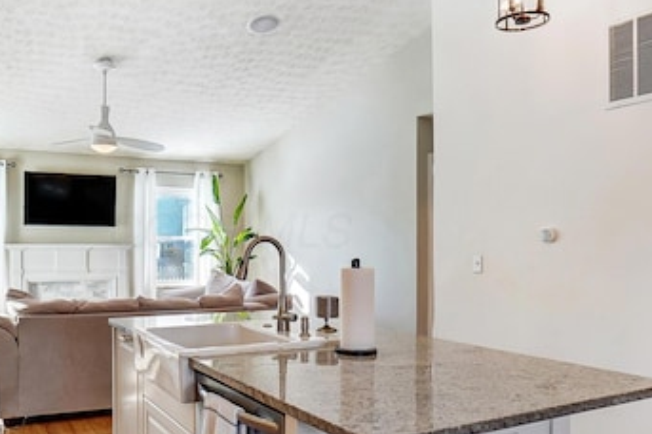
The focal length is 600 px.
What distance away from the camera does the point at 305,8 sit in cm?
461

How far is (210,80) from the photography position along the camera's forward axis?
5.51 metres

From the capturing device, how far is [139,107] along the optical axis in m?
5.79

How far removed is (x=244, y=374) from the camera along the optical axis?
169cm

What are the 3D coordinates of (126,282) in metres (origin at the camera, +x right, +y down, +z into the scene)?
(-2.51, 0.82, 7.15)

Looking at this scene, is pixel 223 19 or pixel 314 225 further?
pixel 314 225

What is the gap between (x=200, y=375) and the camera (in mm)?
1957

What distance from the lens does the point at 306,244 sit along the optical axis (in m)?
6.79

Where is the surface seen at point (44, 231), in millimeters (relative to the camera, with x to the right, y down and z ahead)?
(-3385, 171, 6730)

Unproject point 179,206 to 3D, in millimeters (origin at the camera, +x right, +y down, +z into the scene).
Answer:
(-1982, -139, 7809)

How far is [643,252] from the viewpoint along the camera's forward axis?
307 cm

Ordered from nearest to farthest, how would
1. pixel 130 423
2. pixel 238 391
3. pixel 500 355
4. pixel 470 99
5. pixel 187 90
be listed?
1. pixel 238 391
2. pixel 500 355
3. pixel 130 423
4. pixel 470 99
5. pixel 187 90

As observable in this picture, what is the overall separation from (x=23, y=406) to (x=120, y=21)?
111 inches

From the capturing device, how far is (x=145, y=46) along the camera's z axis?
15.2ft

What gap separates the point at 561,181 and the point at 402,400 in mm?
2302

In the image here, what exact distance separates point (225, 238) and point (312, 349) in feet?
19.2

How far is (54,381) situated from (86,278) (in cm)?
313

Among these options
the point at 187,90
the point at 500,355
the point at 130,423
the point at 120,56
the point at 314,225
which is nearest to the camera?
the point at 500,355

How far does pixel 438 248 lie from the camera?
413 cm

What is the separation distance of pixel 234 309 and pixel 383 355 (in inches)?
114

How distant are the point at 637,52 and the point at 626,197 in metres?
0.68

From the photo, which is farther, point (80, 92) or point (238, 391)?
point (80, 92)

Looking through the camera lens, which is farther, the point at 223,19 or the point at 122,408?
the point at 223,19
